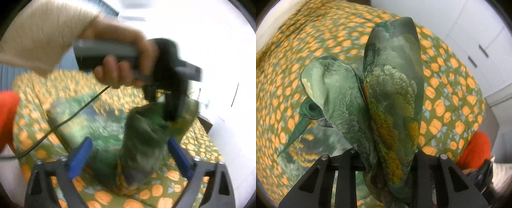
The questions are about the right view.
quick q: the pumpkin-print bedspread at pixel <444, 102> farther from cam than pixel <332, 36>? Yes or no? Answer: No
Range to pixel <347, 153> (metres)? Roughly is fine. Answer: About 0.08 m
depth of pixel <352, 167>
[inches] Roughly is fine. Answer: About 3 in
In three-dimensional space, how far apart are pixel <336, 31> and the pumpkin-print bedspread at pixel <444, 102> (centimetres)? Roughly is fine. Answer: About 56 cm
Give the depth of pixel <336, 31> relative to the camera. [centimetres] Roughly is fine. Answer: About 35 cm
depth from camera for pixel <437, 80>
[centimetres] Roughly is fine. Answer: About 28 cm
